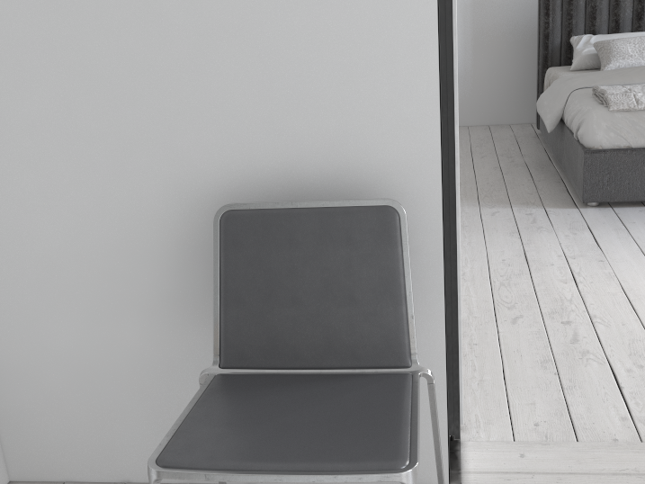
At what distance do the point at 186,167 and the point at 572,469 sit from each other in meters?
1.24

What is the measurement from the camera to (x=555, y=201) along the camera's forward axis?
4.39m

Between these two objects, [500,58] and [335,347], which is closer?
[335,347]

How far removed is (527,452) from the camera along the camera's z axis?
2.12 metres

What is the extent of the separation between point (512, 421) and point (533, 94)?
4715 mm

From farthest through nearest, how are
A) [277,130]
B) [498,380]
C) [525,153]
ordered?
[525,153] → [498,380] → [277,130]

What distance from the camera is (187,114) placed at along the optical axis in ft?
5.93

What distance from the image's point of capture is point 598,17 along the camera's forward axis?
5.77 metres

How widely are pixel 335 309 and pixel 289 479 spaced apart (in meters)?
0.46

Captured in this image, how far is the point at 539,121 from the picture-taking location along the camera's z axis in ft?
20.0

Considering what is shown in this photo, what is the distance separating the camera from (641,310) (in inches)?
116

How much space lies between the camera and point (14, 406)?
213 centimetres

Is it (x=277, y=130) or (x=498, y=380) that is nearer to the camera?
(x=277, y=130)

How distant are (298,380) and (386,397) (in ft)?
0.68

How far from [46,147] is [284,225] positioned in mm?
607

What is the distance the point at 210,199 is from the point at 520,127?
5037mm

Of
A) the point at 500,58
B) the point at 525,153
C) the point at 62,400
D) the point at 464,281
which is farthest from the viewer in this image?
the point at 500,58

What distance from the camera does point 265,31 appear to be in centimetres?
172

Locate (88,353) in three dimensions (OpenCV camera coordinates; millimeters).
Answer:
(-592, 282, 2043)

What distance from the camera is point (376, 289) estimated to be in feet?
5.58

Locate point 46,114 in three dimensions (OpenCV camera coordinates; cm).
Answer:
(-63, -29, 185)

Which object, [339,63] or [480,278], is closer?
[339,63]

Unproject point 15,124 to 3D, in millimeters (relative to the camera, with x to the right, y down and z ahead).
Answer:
(-705, -270, 1874)
